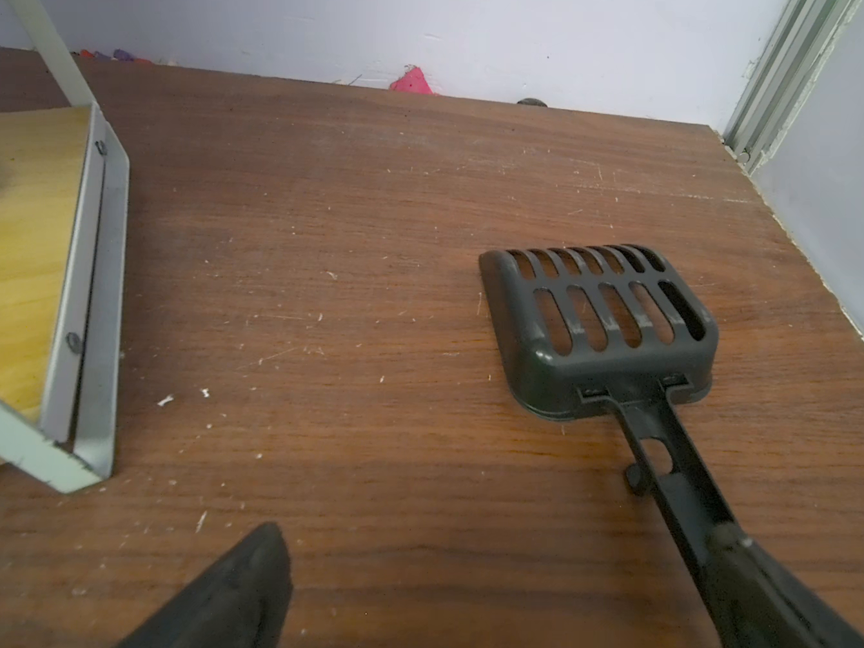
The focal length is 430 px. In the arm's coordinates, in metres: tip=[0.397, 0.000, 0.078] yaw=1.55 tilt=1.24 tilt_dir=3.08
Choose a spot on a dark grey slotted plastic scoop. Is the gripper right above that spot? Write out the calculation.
Dark grey slotted plastic scoop: at (601, 316)
Going straight down, the gripper lands at: (472, 617)
Error right in the image ≈ 0.050 m
Error up in the image ≈ 0.100 m
Image right, in the arm's axes = (cos(yaw), sin(yaw)) = (cos(1.55), sin(1.55)) = (0.021, 1.000)
Image up, in the arm's axes = (-sin(yaw), cos(yaw)) = (-1.000, 0.021)
Move = error right * image right + error up * image up = 0.050 * (0.021, 1.000) + 0.100 * (-1.000, 0.021) = (-0.099, 0.052) m
Target = tip + move = (0.397, 0.000) + (-0.099, 0.052) = (0.298, 0.052) m
Length of the move = sqrt((-0.099)^2 + 0.052^2) = 0.112 m
Lined up (within 0.02 m)? 0.112 >= 0.02, so no
